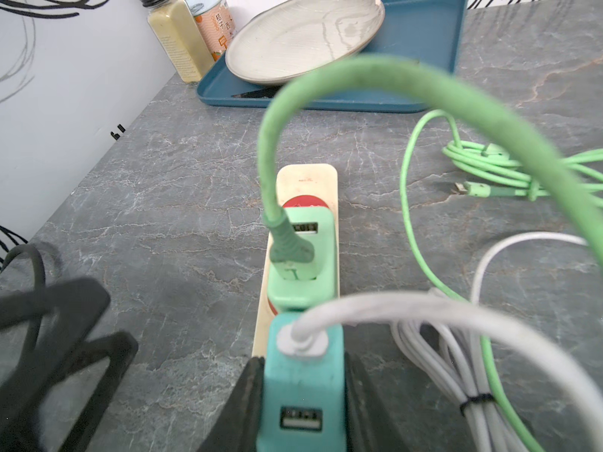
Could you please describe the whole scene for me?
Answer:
Two chargers, one teal and one light green, sit in a row along a pale strip on a dark grey surface with veins. Green and white cables run off to the right, where some of them are coiled. At the back, a blue tray holds a pale, shallow dish, with a couple of containers beside it near a light wall.
Which is farther away in this picture, the power strip @ (306, 176) or the surface at (351, 338)? Tell me briefly.
Answer:
My answer is the power strip @ (306, 176).
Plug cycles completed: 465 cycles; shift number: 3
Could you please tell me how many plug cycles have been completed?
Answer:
465 plug cycles have been completed.
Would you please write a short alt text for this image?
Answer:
A gripper reaches toward a teal charger with a white cable, next to a light green charger, on a dark grey veined surface.
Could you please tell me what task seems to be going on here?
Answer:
Handling chargers on a power strip
